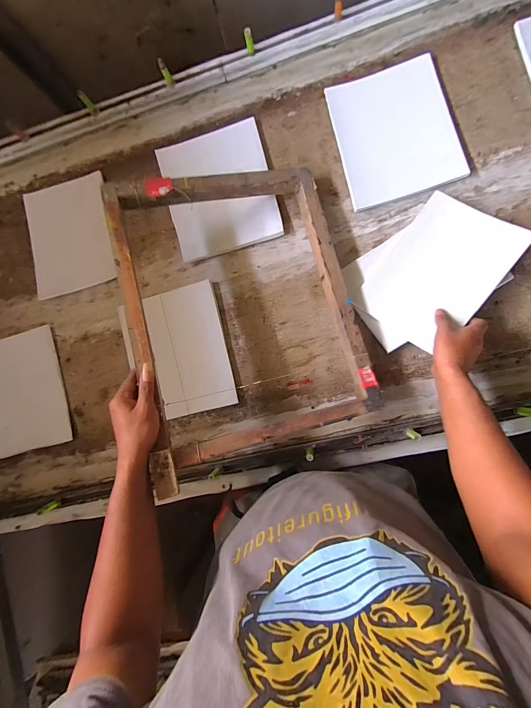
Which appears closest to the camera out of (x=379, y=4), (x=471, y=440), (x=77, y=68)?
(x=471, y=440)

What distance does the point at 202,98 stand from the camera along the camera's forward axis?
2.301 feet

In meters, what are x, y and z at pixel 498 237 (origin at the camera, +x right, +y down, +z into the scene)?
(0.414, -0.206, 0.560)

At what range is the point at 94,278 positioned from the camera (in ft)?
2.41

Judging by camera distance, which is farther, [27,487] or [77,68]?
[77,68]

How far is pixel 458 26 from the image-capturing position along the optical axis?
62.5 cm

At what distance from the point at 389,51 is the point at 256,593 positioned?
3.142 feet

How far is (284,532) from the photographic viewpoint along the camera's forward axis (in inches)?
15.05

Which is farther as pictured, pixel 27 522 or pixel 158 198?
pixel 27 522

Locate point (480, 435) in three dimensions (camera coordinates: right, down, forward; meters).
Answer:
(0.298, 0.113, 0.437)

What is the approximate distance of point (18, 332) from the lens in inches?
29.20

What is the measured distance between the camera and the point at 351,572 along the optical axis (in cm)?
29.8

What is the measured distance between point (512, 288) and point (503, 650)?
0.59m

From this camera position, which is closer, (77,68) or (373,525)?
(373,525)

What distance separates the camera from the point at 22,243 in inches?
30.11

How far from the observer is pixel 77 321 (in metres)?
0.73

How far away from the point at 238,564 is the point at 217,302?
48.1 cm

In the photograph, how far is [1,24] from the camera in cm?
79.3

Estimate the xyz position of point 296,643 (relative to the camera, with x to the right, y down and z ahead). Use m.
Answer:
(0.024, 0.227, 0.247)

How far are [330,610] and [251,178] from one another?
25.95 inches

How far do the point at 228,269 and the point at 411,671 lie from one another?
0.64 meters

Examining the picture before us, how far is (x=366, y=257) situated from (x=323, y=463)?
0.42 m

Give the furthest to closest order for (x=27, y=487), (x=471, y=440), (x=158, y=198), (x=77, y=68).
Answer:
1. (x=77, y=68)
2. (x=27, y=487)
3. (x=158, y=198)
4. (x=471, y=440)
